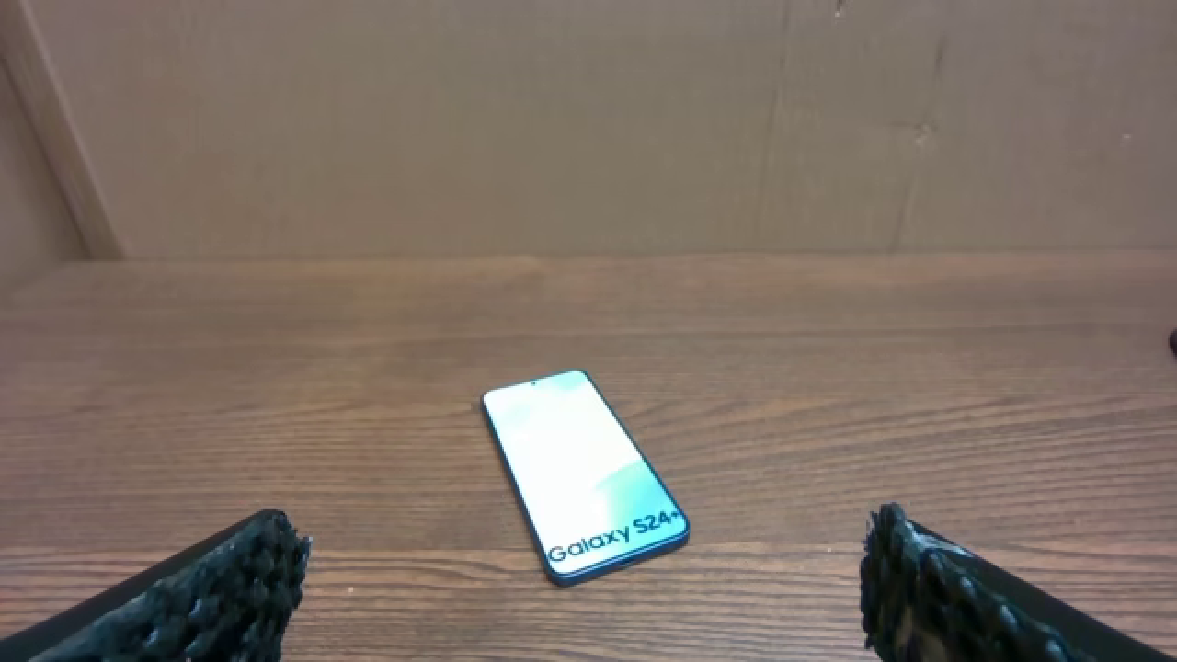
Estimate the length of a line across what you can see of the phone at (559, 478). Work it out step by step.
Actual span ≈ 7.3 cm
Edge pixels: (518, 494), (636, 449)
Span in pixels = √((636 − 518)² + (494 − 449)²) = 126 px
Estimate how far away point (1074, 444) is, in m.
0.360
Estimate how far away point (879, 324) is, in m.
0.489
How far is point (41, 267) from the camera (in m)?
0.608
